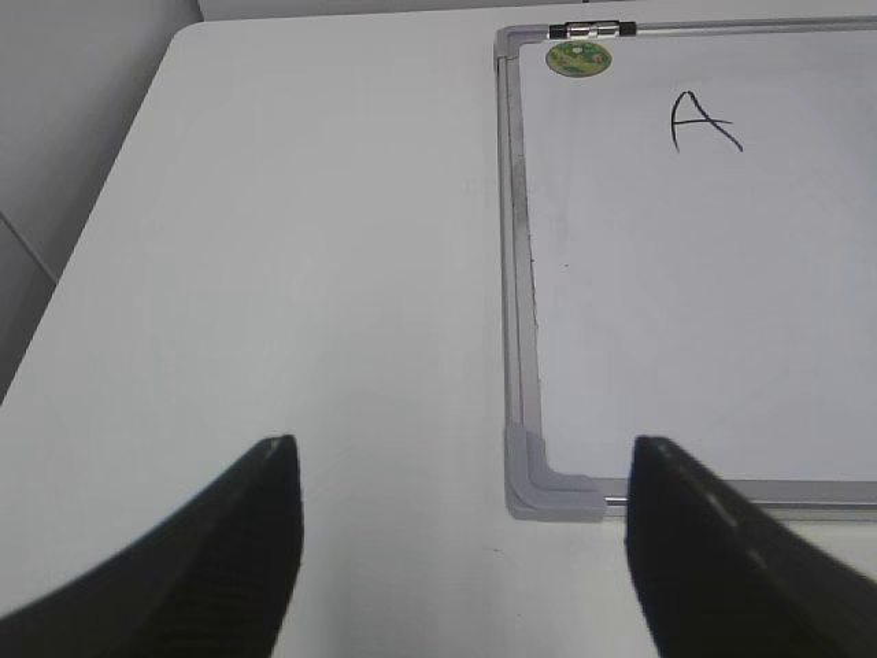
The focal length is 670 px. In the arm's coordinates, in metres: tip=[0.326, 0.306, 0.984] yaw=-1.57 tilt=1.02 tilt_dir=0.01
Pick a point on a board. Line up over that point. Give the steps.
Board: at (685, 303)
Going straight down, the gripper lands: below the picture
Offset right in the picture ≈ 0.149 m
Offset up in the picture ≈ 0.218 m
Picture right, in the arm's axes = (cos(yaw), sin(yaw)) = (cos(-1.57), sin(-1.57)) = (0.001, -1.000)
Picture up, in the arm's axes = (-sin(yaw), cos(yaw)) = (1.000, 0.001)
Move = offset right * picture right + offset up * picture up = 0.149 * (0.001, -1.000) + 0.218 * (1.000, 0.001) = (0.218, -0.149) m
New position = tip + move = (0.326, 0.306) + (0.218, -0.149) = (0.544, 0.157) m
Length of the move = sqrt(0.218^2 + (-0.149)^2) = 0.264 m
Lined up to begin with (within 0.02 m)? 0.264 >= 0.02, so no
